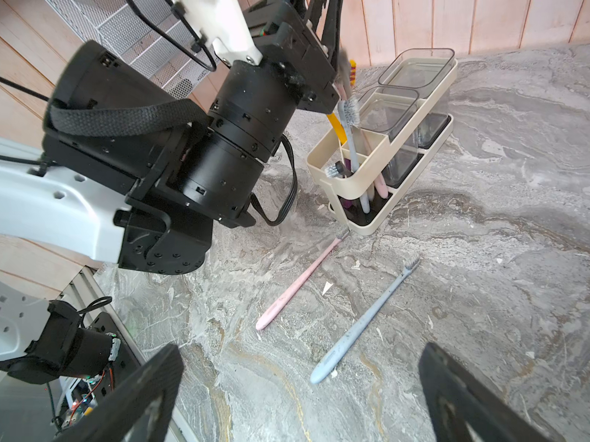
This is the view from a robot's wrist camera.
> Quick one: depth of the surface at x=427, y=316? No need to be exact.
11 inches
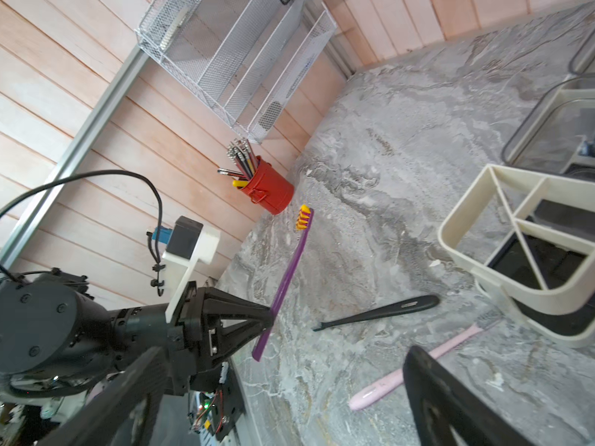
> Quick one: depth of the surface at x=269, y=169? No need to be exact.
24 inches
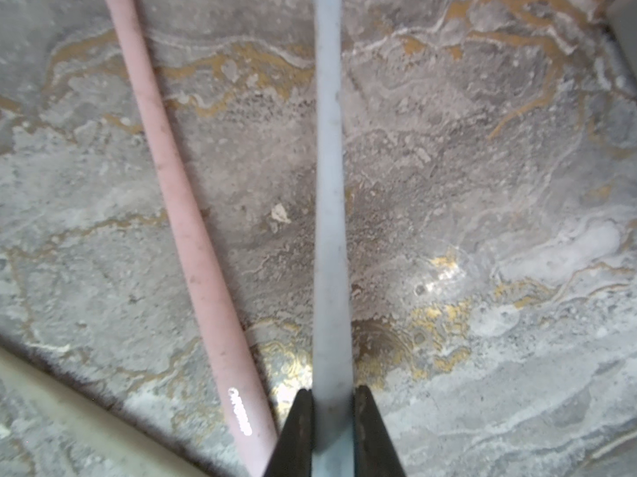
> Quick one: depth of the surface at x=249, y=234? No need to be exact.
4 inches
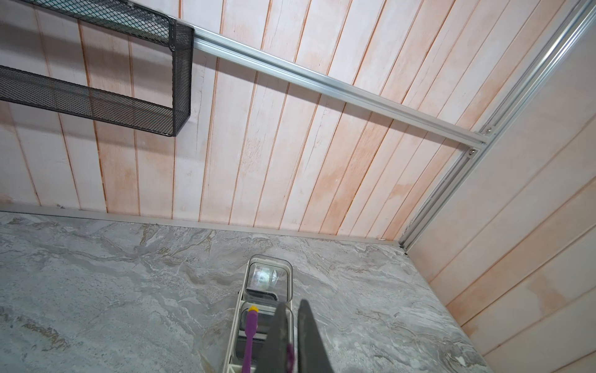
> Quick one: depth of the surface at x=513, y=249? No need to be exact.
20 inches
